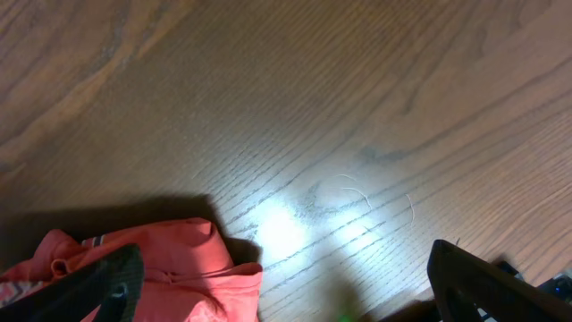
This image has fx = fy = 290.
| the T-shirt at 193,267 to the spot at 210,238 straight line | 3 centimetres |
| measured distance the spot at 151,148 to the spot at 370,172 | 20 centimetres |
| camera depth of the T-shirt at 193,267 | 25 centimetres |
| estimated depth of the spot at 210,238 | 26 centimetres |
| the spot at 370,172 depth value | 27 centimetres |
| the spot at 151,148 depth value | 26 centimetres |
| the spot at 287,78 distance from viewpoint | 24 centimetres |
